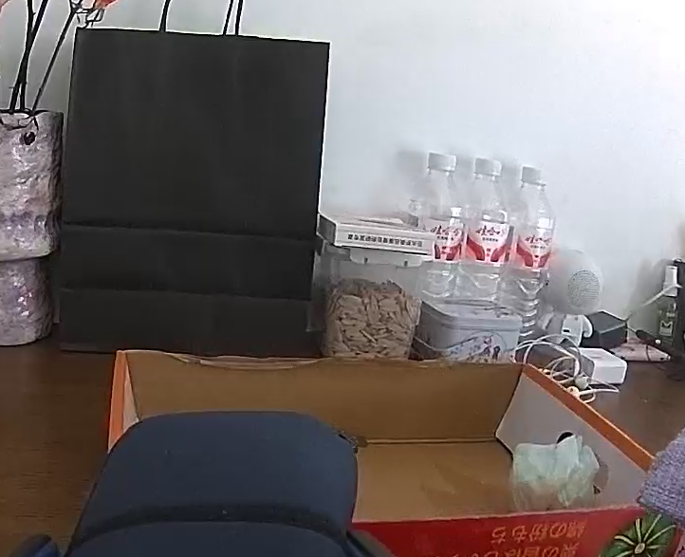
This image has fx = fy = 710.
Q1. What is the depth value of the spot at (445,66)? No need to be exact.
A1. Looks like 33 inches.

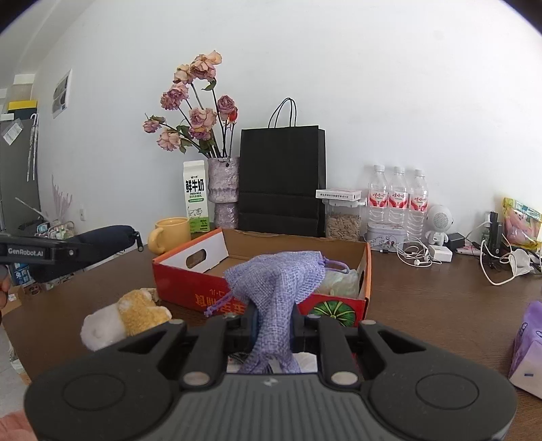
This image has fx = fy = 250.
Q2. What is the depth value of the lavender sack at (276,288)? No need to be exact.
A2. Looks like 5 inches.

